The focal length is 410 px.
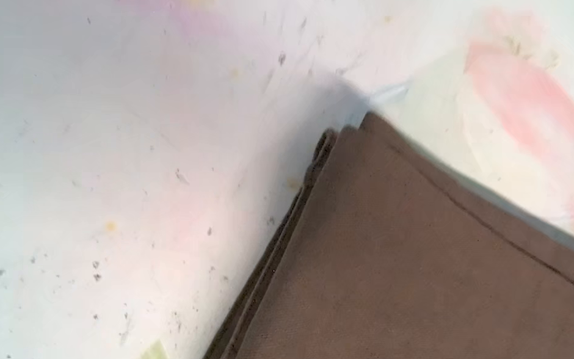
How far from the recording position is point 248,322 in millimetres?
241

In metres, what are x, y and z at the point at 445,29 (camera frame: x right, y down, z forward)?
(0.131, -0.114, 0.329)

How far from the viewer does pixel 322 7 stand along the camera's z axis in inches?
12.15

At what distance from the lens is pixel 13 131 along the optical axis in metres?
0.251

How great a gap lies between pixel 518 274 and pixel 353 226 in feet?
0.422

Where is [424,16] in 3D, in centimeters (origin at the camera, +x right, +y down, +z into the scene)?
(11.2, -12.1, 32.7)

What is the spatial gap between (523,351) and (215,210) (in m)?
0.224

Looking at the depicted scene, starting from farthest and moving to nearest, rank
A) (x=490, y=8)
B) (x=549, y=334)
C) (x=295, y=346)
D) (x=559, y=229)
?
(x=490, y=8), (x=559, y=229), (x=549, y=334), (x=295, y=346)

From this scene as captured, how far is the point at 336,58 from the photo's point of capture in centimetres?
30.2

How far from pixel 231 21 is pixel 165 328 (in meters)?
0.185

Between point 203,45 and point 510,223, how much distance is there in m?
0.241

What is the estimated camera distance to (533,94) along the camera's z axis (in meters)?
0.337

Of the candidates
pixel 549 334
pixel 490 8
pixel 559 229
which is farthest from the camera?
pixel 490 8

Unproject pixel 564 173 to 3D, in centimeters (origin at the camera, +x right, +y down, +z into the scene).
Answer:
(24.6, -0.5, 32.7)

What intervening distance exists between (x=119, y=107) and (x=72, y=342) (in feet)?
0.404

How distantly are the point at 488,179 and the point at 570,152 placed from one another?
99 millimetres

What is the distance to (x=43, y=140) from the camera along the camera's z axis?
0.830 ft

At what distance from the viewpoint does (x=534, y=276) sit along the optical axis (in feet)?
0.873

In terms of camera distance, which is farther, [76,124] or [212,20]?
[212,20]

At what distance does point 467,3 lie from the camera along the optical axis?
0.341m

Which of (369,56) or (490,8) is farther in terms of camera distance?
(490,8)

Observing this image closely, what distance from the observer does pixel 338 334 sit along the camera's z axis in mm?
231

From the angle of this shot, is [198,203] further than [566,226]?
No
